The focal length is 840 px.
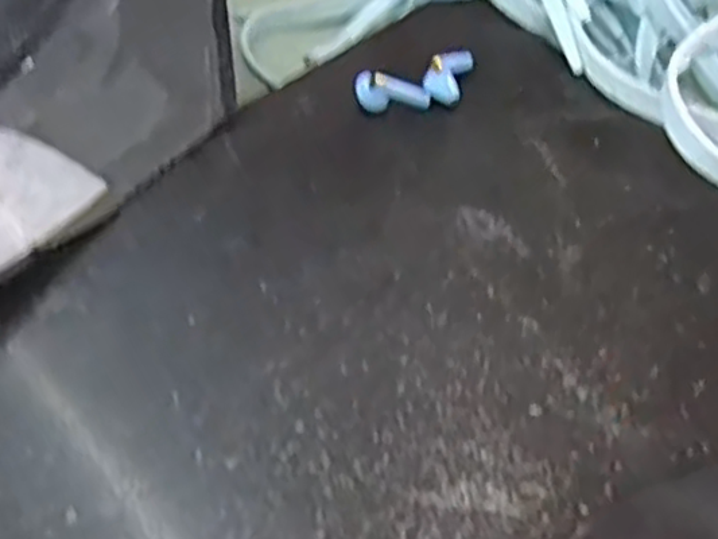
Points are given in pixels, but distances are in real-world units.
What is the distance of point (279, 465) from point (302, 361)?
0.130 ft

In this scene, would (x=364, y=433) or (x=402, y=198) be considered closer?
(x=364, y=433)

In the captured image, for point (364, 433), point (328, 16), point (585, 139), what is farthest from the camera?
point (328, 16)

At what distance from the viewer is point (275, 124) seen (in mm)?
367

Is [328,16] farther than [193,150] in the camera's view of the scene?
Yes

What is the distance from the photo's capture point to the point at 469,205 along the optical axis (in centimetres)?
34.7

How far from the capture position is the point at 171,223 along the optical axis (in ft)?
1.112

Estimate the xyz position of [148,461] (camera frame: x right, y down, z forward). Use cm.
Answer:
(-7.1, 6.5, 28.8)

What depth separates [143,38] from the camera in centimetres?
35.0

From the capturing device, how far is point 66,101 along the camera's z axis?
1.119 feet

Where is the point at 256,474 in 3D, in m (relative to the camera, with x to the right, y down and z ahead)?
(-0.034, 0.069, 0.285)

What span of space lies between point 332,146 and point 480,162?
6.4 centimetres

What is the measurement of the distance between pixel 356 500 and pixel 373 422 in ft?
0.094

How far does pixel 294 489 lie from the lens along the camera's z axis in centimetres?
28.2

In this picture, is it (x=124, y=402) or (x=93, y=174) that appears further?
(x=93, y=174)

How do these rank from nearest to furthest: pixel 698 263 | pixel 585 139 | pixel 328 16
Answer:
pixel 698 263 → pixel 585 139 → pixel 328 16

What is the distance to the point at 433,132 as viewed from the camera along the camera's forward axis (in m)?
0.368

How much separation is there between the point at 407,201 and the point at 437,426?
98mm

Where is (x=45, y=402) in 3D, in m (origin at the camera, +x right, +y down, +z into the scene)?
(-0.109, 0.046, 0.298)

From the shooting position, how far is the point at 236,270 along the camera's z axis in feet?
1.074

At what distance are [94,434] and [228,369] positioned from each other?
1.95 inches

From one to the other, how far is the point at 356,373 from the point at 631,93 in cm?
18.1

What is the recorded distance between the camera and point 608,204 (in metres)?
0.349
